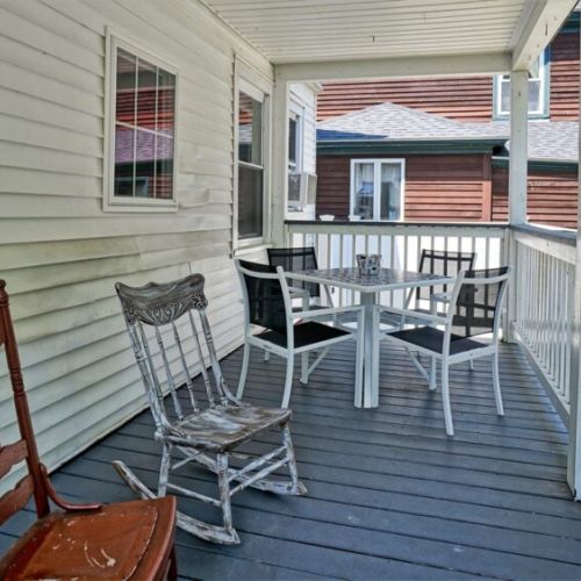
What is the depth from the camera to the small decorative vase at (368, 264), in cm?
407.4
